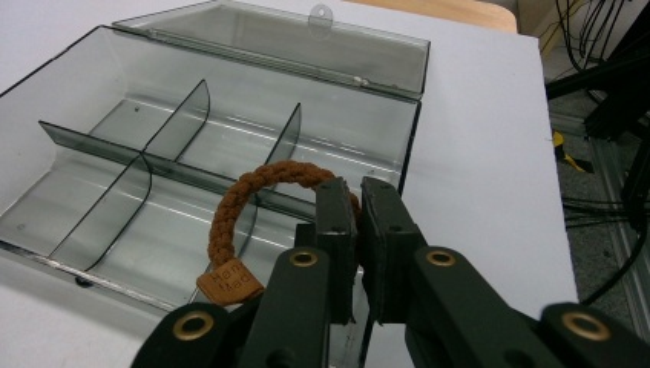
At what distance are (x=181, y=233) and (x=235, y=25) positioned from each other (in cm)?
18.4

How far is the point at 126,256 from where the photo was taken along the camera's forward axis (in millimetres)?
151

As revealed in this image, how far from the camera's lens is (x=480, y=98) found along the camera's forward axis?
0.760 ft

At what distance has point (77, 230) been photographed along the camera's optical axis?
131mm

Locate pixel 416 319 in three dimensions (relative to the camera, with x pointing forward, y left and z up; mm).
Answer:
(72, -20, -29)

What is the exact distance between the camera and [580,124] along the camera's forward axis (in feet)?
3.868

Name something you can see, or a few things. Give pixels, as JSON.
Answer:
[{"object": "brown braided ring", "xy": [253, 190]}, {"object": "clear divided box", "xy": [92, 138]}]

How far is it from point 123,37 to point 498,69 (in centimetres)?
25.5

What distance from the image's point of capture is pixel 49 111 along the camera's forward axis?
0.557ft

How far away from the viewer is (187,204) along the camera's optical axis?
0.167 m

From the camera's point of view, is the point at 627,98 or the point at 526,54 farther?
the point at 627,98

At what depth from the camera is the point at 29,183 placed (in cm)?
17.0

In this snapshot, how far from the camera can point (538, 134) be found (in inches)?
8.42

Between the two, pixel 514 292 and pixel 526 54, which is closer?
pixel 514 292

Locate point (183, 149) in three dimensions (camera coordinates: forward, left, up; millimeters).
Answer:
(188, 80, 19)

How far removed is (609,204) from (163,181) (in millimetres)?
1229

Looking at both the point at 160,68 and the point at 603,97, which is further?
the point at 603,97

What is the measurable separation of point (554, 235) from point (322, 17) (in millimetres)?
223
